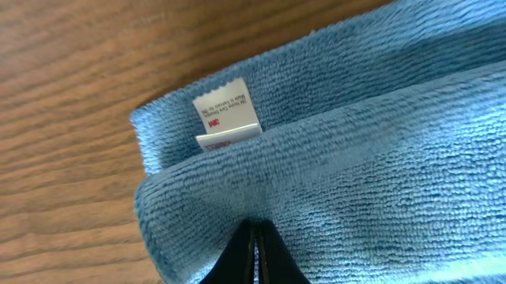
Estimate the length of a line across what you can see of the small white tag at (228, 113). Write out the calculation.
True span ~ 1.9 cm
Endpoints: (203, 122), (252, 105)
Span in the image = sqrt((252 - 203)**2 + (122 - 105)**2) = 52 px
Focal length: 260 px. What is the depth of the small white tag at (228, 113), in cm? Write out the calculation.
Depth = focal length * true span / span in the image = 260 * 1.9 / 52 = 9.5 cm
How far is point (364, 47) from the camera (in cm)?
8.4
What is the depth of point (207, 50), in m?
0.098
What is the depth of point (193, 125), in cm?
9.7
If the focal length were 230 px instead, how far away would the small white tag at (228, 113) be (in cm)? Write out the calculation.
Depth = focal length * true span / span in the image = 230 * 1.9 / 52 = 8.4 cm
